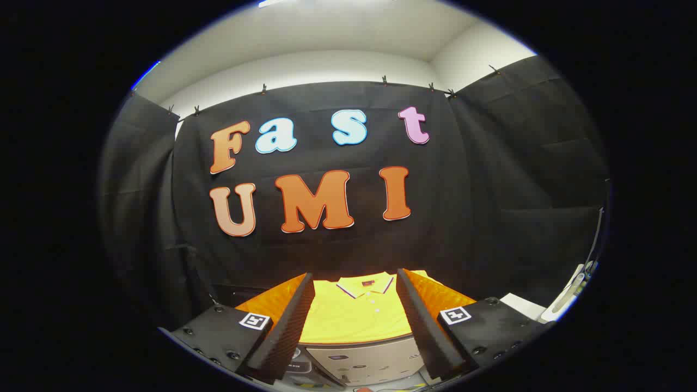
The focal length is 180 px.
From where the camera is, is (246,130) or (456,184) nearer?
(246,130)

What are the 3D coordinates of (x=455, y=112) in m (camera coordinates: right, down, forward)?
(0.802, -0.812, 1.059)

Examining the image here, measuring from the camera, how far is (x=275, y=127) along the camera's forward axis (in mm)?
873

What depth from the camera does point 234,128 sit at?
82.2cm

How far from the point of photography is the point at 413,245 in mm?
981

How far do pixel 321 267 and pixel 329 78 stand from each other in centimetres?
145.8

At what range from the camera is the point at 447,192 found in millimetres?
1023

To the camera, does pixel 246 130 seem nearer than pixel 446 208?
Yes

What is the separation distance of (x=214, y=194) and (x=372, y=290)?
0.982 m

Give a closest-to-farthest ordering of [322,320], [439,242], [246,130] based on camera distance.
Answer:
[322,320], [246,130], [439,242]

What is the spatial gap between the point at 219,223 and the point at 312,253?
57.8cm

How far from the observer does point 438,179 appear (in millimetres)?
1021

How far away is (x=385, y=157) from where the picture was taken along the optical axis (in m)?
0.962

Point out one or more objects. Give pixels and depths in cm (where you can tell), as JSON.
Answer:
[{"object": "yellow polo shirt", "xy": [356, 313], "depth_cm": 36.8}, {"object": "washing machine", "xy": [362, 362]}]

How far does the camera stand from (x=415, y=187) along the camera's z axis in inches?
39.00

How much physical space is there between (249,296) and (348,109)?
1187 mm

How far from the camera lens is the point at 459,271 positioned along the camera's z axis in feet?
3.392

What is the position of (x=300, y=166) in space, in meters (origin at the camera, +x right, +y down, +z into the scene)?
(-0.273, -0.219, 0.881)
